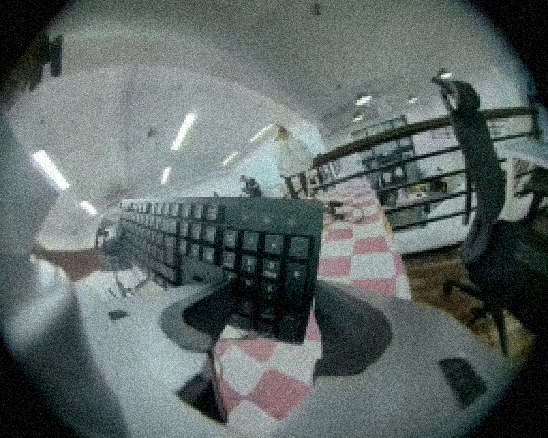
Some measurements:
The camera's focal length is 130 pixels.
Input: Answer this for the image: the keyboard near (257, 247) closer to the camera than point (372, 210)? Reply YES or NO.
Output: YES.
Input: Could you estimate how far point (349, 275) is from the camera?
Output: About 9.4 inches.
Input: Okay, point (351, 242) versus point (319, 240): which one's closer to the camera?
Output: Point (319, 240).
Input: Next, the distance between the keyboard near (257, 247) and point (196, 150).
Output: About 231.9 inches.
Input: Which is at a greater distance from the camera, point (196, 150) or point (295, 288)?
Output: Point (196, 150).
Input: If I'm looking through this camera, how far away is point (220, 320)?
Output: About 3.1 inches.
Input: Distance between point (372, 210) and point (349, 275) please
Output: About 12.1 inches.
